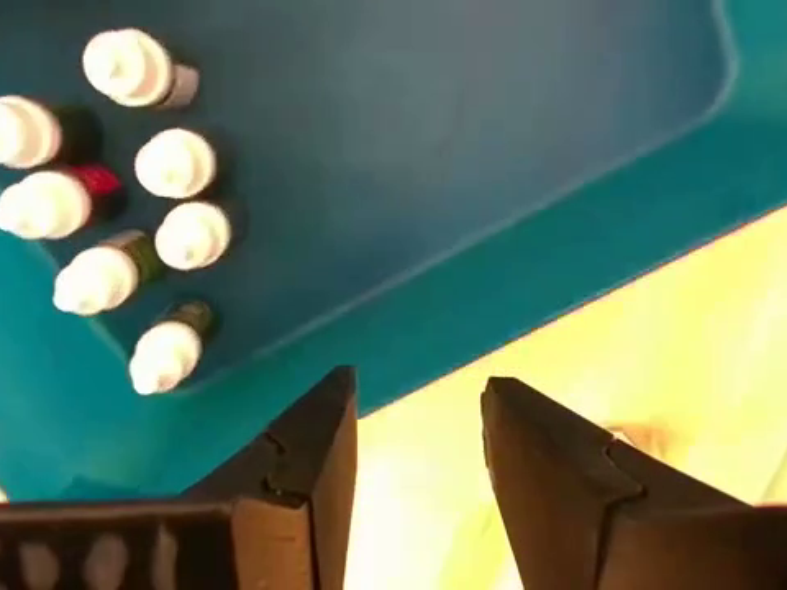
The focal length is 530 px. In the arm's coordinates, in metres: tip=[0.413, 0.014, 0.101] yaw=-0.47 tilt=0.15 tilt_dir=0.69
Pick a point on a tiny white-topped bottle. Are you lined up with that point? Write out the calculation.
Tiny white-topped bottle: at (7, 128)
Spot straight below the gripper: (407, 340)
Error right in the image ≈ -0.100 m
Error up in the image ≈ 0.057 m
Image right, in the arm's axes = (cos(yaw), sin(yaw)) = (cos(-0.47), sin(-0.47)) = (0.892, -0.453)
Image up, in the arm's axes = (-sin(yaw), cos(yaw)) = (0.453, 0.892)
Move = error right * image right + error up * image up = -0.100 * (0.892, -0.453) + 0.057 * (0.453, 0.892) = (-0.063, 0.096) m
Target = tip + move = (0.413, 0.014) + (-0.063, 0.096) = (0.350, 0.110) m
Length of the move = sqrt((-0.063)^2 + 0.096^2) = 0.115 m
Lined up (within 0.02 m)? 0.115 >= 0.02, so no
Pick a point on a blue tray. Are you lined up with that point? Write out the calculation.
Blue tray: at (484, 149)
Spot straight below the gripper: (407, 340)
Error right in the image ≈ 0.030 m
Error up in the image ≈ 0.053 m
Image right, in the arm's axes = (cos(yaw), sin(yaw)) = (cos(-0.47), sin(-0.47)) = (0.892, -0.453)
Image up, in the arm's axes = (-sin(yaw), cos(yaw)) = (0.453, 0.892)
Move = error right * image right + error up * image up = 0.030 * (0.892, -0.453) + 0.053 * (0.453, 0.892) = (0.051, 0.034) m
Target = tip + move = (0.413, 0.014) + (0.051, 0.034) = (0.464, 0.048) m
Length of the move = sqrt(0.051^2 + 0.034^2) = 0.061 m
Lined up (within 0.02 m)? 0.061 >= 0.02, so no
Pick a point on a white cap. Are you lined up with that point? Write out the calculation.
White cap: at (194, 236)
Spot straight below the gripper: (407, 340)
Error right in the image ≈ -0.057 m
Error up in the image ≈ 0.029 m
Image right, in the arm's axes = (cos(yaw), sin(yaw)) = (cos(-0.47), sin(-0.47)) = (0.892, -0.453)
Image up, in the arm's axes = (-sin(yaw), cos(yaw)) = (0.453, 0.892)
Move = error right * image right + error up * image up = -0.057 * (0.892, -0.453) + 0.029 * (0.453, 0.892) = (-0.038, 0.052) m
Target = tip + move = (0.413, 0.014) + (-0.038, 0.052) = (0.375, 0.066) m
Length of the move = sqrt((-0.038)^2 + 0.052^2) = 0.064 m
Lined up (within 0.02 m)? 0.064 >= 0.02, so no
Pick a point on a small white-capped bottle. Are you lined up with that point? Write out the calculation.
Small white-capped bottle: at (174, 164)
Spot straight below the gripper: (407, 340)
Error right in the image ≈ -0.060 m
Error up in the image ≈ 0.048 m
Image right, in the arm's axes = (cos(yaw), sin(yaw)) = (cos(-0.47), sin(-0.47)) = (0.892, -0.453)
Image up, in the arm's axes = (-sin(yaw), cos(yaw)) = (0.453, 0.892)
Move = error right * image right + error up * image up = -0.060 * (0.892, -0.453) + 0.048 * (0.453, 0.892) = (-0.032, 0.070) m
Target = tip + move = (0.413, 0.014) + (-0.032, 0.070) = (0.381, 0.084) m
Length of the move = sqrt((-0.032)^2 + 0.070^2) = 0.077 m
Lined up (within 0.02 m)? 0.077 >= 0.02, so no
